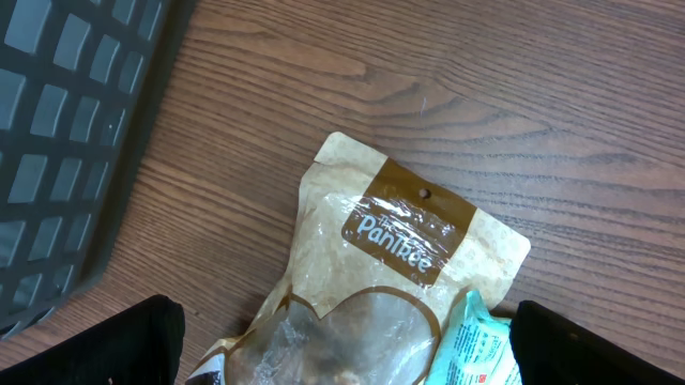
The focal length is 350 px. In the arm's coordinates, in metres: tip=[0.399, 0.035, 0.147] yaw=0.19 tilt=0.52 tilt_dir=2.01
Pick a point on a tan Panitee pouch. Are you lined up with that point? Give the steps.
Tan Panitee pouch: pixel (398, 246)
Going straight down, the gripper lands at: (368, 255)
Offset right in the image ≈ 0.018 m
Offset up in the image ≈ 0.006 m
Image right, in the arm's axes = (cos(yaw), sin(yaw)) = (cos(0.19), sin(0.19)) = (0.982, 0.189)
Image up, in the arm's axes = (-sin(yaw), cos(yaw)) = (-0.189, 0.982)
Move = offset right · image right + offset up · image up = 0.018 · (0.982, 0.189) + 0.006 · (-0.189, 0.982) = (0.017, 0.009) m
Target = tip + move = (0.399, 0.035) + (0.017, 0.009) = (0.416, 0.044) m
Distance to move = √(0.017² + 0.009²) = 0.019 m
Lined up (within 0.02 m)? 0.019 < 0.02, so yes
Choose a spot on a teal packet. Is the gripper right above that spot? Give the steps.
Teal packet: pixel (474, 359)
Going straight down, the gripper lands at: (368, 255)
Offset right in the image ≈ 0.064 m
Offset up in the image ≈ -0.059 m
Image right, in the arm's axes = (cos(yaw), sin(yaw)) = (cos(0.19), sin(0.19)) = (0.982, 0.189)
Image up, in the arm's axes = (-sin(yaw), cos(yaw)) = (-0.189, 0.982)
Move = offset right · image right + offset up · image up = 0.064 · (0.982, 0.189) + (-0.059) · (-0.189, 0.982) = (0.074, -0.046) m
Target = tip + move = (0.399, 0.035) + (0.074, -0.046) = (0.473, -0.011) m
Distance to move = √(0.074² + (-0.046)²) = 0.087 m
Lined up (within 0.02 m)? 0.087 ≥ 0.02, so no
